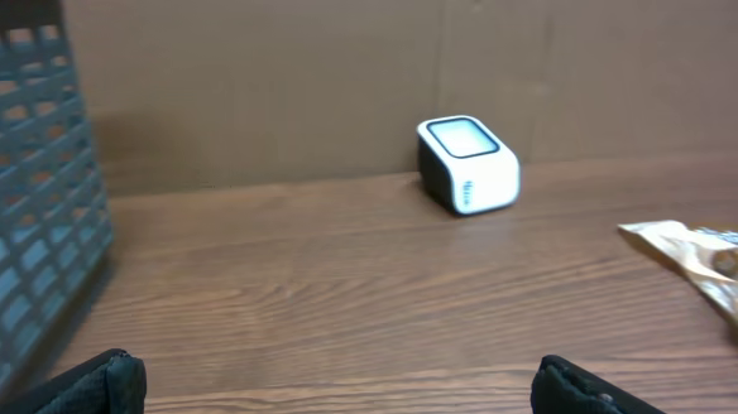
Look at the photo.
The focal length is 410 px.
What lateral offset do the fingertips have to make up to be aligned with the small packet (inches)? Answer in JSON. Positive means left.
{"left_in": -12.7}
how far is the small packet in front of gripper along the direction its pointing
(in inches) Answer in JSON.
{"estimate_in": 9.6}
